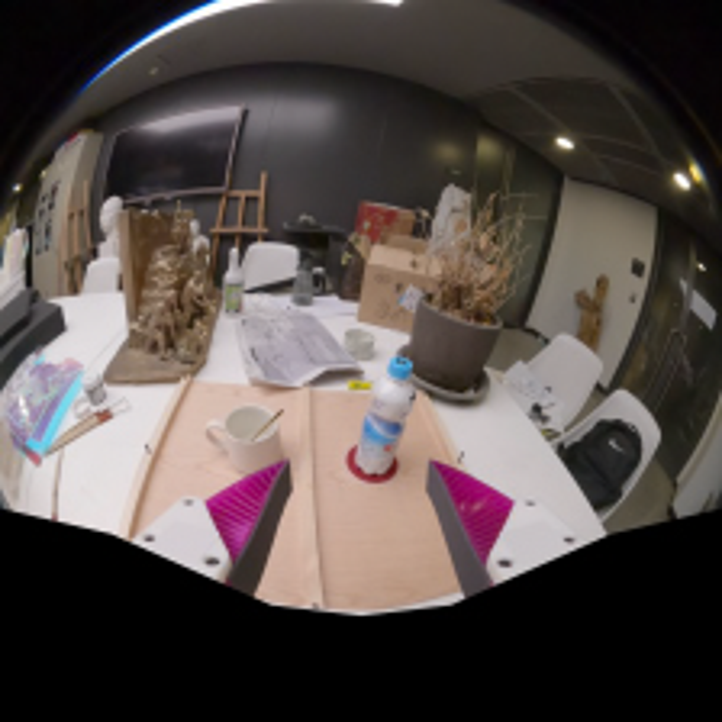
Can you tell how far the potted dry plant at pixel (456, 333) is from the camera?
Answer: It's 60.2 cm away.
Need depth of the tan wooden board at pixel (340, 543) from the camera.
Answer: Depth: 32.8 cm.
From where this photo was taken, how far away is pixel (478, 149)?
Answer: Approximately 219.9 cm.
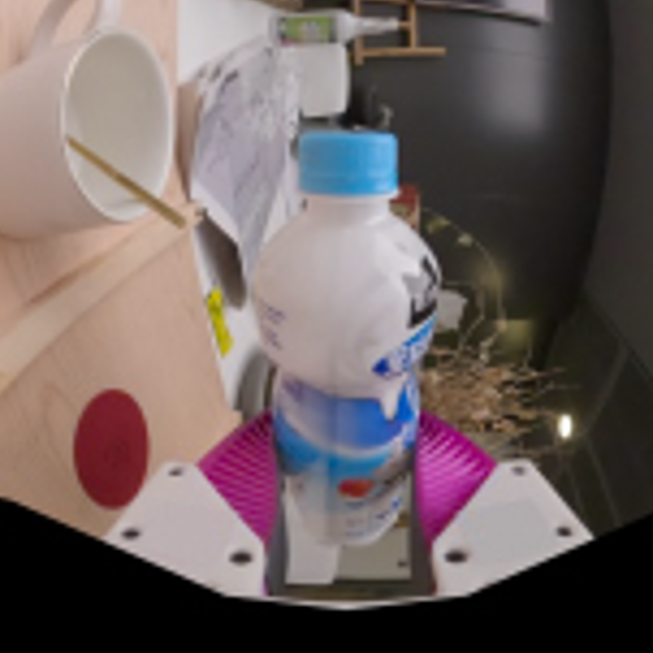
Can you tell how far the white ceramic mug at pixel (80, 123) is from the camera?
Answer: It's 14.7 cm away.
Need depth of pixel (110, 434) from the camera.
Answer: Depth: 22.8 cm.
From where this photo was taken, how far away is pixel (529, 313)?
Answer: Approximately 281.4 cm.
